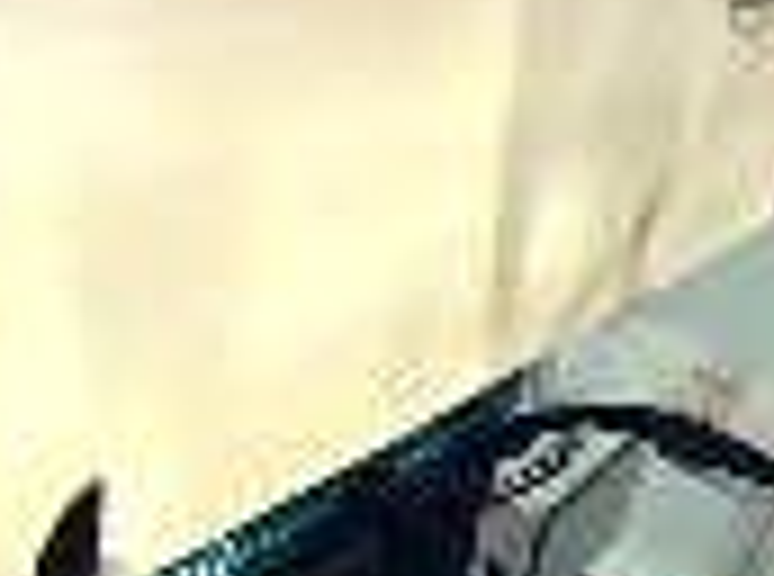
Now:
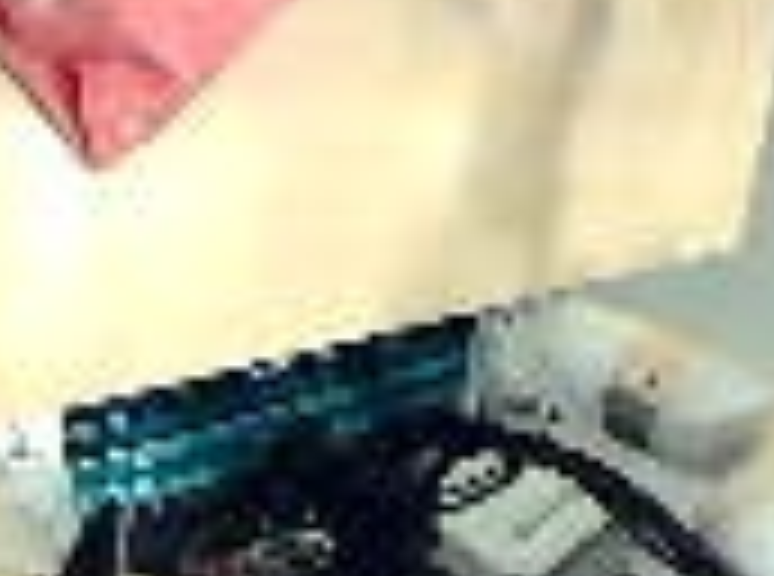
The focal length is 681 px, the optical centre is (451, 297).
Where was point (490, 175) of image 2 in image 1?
[570, 224]
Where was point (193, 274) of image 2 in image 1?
[292, 405]
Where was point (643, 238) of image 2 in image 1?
[695, 236]
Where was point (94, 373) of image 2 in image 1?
[199, 517]
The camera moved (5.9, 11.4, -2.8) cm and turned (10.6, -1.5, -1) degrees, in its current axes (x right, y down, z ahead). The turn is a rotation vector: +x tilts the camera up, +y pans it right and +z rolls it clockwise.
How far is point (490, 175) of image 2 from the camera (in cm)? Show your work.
In image 1: (570, 224)
Lens distortion: small
Without the rotation = (570, 224) rotated by (-10.6, 1.5, 1) degrees = (588, 353)
Parallax in y = 353 − 175 = 178 px
Pixels from centre = 353 − 297 = 56 px
Depth = (focal length × move down − pixels from centre × move ahead) / parallax = (681 × 11.4 − 56 × (-2.8)) / 178 = (7763.4 − (-156.8)) / 178 = 7920.2 / 178 = 44.5 cm
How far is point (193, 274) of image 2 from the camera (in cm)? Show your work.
In image 1: (292, 405)
Lens distortion: too large to triangulate
Estimated depth ≈ 31.8 cm
